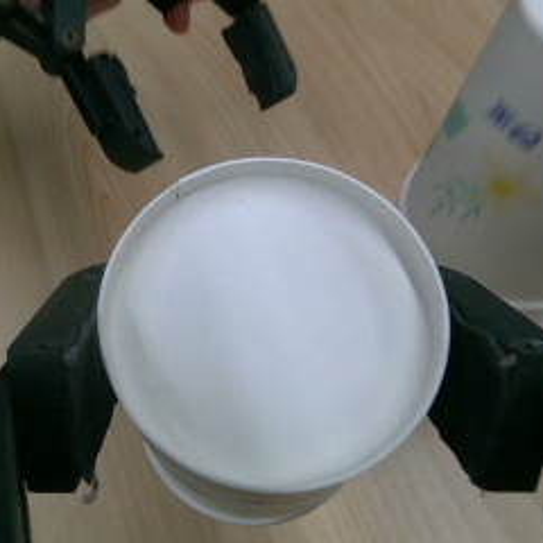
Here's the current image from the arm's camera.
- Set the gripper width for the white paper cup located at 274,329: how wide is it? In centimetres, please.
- 5.4 centimetres
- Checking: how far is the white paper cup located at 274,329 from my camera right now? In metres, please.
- 0.079 metres
